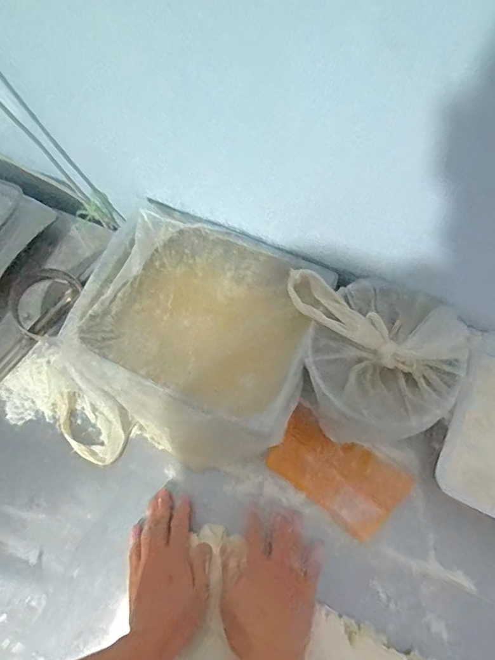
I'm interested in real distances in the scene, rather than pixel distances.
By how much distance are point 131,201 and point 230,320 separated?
0.309m

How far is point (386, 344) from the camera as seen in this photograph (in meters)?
0.559

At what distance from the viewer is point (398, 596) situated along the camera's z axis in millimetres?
557

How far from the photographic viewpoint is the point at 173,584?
0.501 metres

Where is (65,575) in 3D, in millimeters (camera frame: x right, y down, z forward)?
(-235, 317, 579)

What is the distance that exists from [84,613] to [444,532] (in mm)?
473

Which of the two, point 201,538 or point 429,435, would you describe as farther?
point 429,435

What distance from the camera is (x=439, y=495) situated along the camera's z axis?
0.600 metres

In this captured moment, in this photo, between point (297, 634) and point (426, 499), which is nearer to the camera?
point (297, 634)

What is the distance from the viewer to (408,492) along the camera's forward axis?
596 mm

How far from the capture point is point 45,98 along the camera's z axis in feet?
2.109

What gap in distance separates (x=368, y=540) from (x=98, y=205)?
2.135 ft

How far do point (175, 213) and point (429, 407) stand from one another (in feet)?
1.460

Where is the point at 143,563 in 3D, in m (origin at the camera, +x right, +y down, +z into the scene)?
(-0.126, 0.281, 0.542)

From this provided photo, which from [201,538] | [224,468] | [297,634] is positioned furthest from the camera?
[224,468]

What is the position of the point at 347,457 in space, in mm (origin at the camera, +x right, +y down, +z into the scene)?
(138, 176, 618)

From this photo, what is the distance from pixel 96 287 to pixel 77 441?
22.1 centimetres

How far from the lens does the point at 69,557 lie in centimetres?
58.4

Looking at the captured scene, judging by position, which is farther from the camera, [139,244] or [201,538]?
[139,244]

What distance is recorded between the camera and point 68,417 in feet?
2.145

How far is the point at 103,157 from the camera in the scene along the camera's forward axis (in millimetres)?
720

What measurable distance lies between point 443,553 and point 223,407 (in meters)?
0.344

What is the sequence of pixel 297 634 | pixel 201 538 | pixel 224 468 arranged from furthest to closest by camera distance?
pixel 224 468 > pixel 201 538 > pixel 297 634
